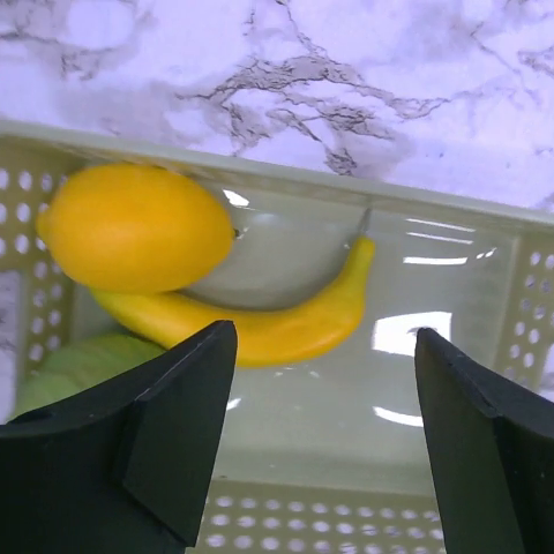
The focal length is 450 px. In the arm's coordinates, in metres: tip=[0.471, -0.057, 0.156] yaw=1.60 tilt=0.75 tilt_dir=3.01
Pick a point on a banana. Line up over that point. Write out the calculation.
Banana: at (304, 331)
Going straight down, the gripper lands at: (300, 284)
Error right in the image ≈ 0.000 m
Error up in the image ≈ -0.023 m
Image right, in the arm's axes = (cos(yaw), sin(yaw)) = (cos(1.60), sin(1.60)) = (-0.029, 1.000)
Image up, in the arm's axes = (-sin(yaw), cos(yaw)) = (-1.000, -0.029)
Move = error right × image right + error up × image up = 0.000 × (-0.029, 1.000) + (-0.023) × (-1.000, -0.029) = (0.023, 0.001) m
New position = tip + move = (0.471, -0.057) + (0.023, 0.001) = (0.494, -0.056) m
Length of the move = √(0.023² + 0.001²) = 0.023 m
Lined up before moving (within 0.02 m)? 0.023 ≥ 0.02, so no
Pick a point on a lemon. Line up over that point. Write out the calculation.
Lemon: at (126, 227)
Going straight down, the gripper lands at: (300, 284)
Error right in the image ≈ -0.081 m
Error up in the image ≈ 0.036 m
Image right, in the arm's axes = (cos(yaw), sin(yaw)) = (cos(1.60), sin(1.60)) = (-0.029, 1.000)
Image up, in the arm's axes = (-sin(yaw), cos(yaw)) = (-1.000, -0.029)
Move = error right × image right + error up × image up = -0.081 × (-0.029, 1.000) + 0.036 × (-1.000, -0.029) = (-0.034, -0.082) m
New position = tip + move = (0.471, -0.057) + (-0.034, -0.082) = (0.437, -0.139) m
Length of the move = √((-0.034)² + (-0.082)²) = 0.089 m
Lined up before moving (within 0.02 m)? 0.089 ≥ 0.02, so no
